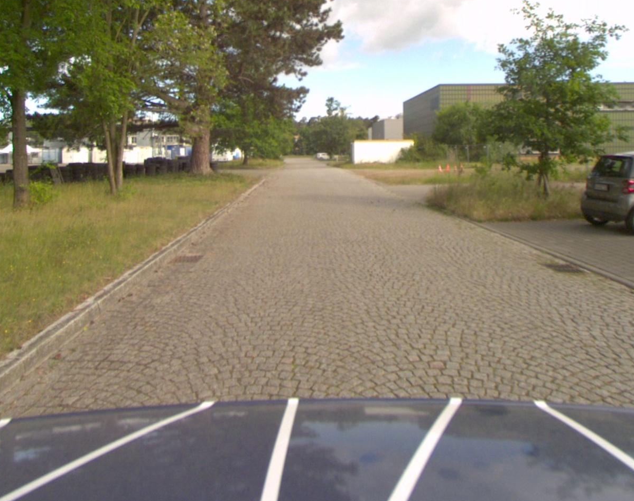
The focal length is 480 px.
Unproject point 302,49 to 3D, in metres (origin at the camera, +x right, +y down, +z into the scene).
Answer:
(-0.76, -10.78, 24.50)

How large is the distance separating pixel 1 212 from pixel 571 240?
12.1 metres

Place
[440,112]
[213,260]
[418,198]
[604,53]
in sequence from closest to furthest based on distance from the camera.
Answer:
[213,260] < [604,53] < [418,198] < [440,112]

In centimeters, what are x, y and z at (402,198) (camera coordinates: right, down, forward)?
(311, -195, 1779)

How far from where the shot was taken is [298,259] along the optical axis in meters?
7.84

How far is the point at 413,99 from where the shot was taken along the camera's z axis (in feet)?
253

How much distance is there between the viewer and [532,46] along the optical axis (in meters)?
12.5

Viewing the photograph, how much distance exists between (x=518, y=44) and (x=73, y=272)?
488 inches

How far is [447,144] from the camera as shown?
165 ft

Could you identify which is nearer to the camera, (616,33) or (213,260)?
(213,260)

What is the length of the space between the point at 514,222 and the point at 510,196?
74.7 inches

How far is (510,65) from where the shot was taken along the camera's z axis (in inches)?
493

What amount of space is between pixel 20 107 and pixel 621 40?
13997mm

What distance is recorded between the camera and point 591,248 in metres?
8.94

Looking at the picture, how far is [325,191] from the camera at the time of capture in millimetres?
20323

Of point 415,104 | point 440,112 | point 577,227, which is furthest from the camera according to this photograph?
point 415,104

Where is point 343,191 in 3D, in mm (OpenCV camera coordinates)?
(1069, -2542, 20276)

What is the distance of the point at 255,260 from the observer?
7826 mm

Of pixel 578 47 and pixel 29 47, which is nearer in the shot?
pixel 29 47

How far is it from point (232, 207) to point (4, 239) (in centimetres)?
716

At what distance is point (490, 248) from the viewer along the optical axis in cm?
898

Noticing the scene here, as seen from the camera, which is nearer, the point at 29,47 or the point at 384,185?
the point at 29,47

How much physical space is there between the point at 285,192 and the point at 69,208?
10.2m
